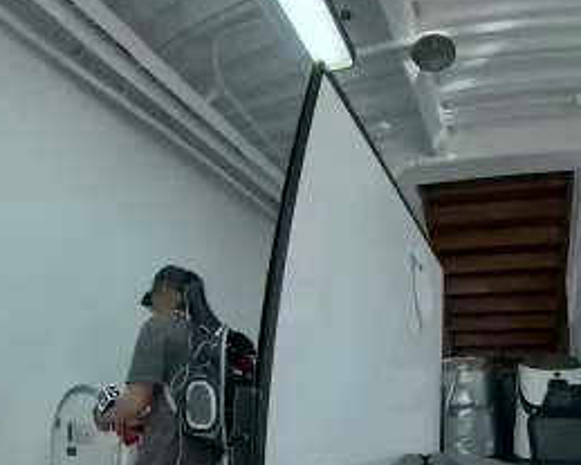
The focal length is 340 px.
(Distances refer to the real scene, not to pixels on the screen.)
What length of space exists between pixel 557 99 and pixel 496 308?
2.01 m

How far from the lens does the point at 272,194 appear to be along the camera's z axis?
288.9 centimetres

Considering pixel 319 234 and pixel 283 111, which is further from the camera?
pixel 283 111

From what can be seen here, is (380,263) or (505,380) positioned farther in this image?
(505,380)

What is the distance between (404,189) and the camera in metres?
2.51

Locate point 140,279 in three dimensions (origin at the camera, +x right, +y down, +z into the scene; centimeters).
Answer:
(-96.5, 27.7, 221.9)

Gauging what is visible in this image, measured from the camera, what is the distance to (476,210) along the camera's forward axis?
2.42m

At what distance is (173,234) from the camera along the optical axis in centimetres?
246.2

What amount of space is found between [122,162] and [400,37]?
1778 millimetres

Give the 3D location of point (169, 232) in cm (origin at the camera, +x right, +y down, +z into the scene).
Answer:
(-83.5, -0.9, 244.2)

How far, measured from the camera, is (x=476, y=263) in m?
2.65

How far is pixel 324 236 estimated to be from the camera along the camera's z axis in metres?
0.58

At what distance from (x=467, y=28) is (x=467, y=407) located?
2.58 metres

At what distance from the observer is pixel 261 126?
8.547 ft

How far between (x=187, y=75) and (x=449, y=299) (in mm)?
2862

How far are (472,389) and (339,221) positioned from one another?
2.39 m

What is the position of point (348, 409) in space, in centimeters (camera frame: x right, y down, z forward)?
(9.4, 33.3, 58.2)

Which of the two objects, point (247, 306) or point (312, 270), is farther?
point (247, 306)

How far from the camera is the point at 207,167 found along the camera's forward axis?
279.2cm

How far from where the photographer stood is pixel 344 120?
693 mm

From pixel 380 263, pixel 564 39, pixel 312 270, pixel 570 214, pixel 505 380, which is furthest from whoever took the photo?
pixel 505 380

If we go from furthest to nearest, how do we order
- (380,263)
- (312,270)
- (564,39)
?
(564,39)
(380,263)
(312,270)

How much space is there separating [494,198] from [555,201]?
510 millimetres
